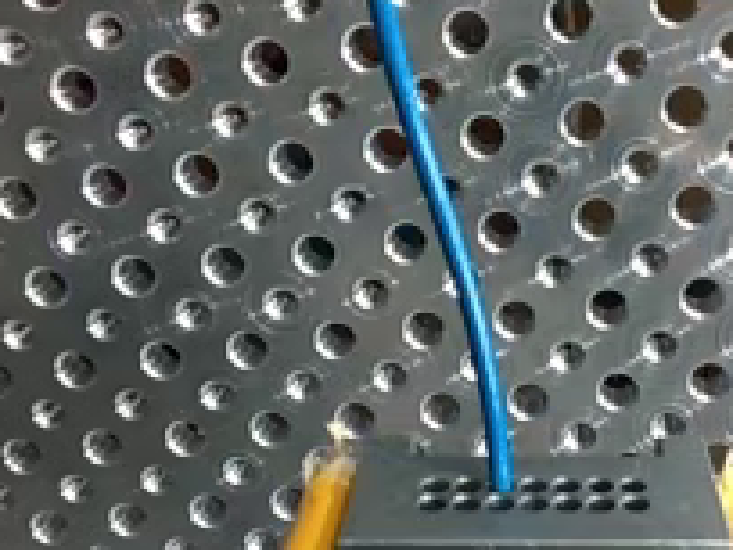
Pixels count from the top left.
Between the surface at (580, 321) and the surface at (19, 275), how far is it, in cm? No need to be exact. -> 12 cm
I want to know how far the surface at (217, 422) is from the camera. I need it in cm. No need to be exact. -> 25 cm
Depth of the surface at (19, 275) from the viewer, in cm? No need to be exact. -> 25 cm
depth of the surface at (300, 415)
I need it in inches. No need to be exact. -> 10 in
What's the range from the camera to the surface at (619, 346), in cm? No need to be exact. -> 23 cm
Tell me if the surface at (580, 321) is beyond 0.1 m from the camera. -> Yes
